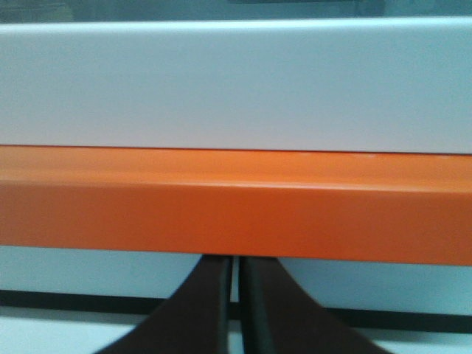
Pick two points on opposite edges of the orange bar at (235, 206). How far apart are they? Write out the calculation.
Actual size ≈ 2.7 cm
Endpoints: (234, 254), (237, 155)
Apparent size = √((237 - 234)² + (254 - 155)²) = 99 px
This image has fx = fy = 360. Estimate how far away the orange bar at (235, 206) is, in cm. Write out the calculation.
Distance = focal length × actual size / apparent size = 360 × 2.7 / 99 = 9.8 cm
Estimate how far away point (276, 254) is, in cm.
9.3
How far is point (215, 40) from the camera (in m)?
0.096
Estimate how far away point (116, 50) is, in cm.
10.0
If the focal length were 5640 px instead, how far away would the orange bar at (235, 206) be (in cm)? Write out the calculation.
Distance = focal length × actual size / apparent size = 5640 × 2.7 / 99 = 153.8 cm
